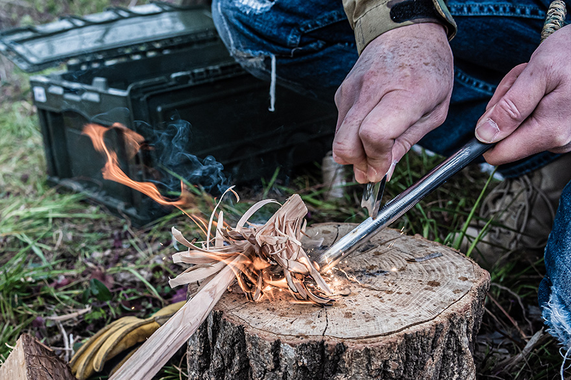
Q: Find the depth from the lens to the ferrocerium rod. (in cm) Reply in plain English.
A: The camera depth at the ferrocerium rod is 38.7cm.
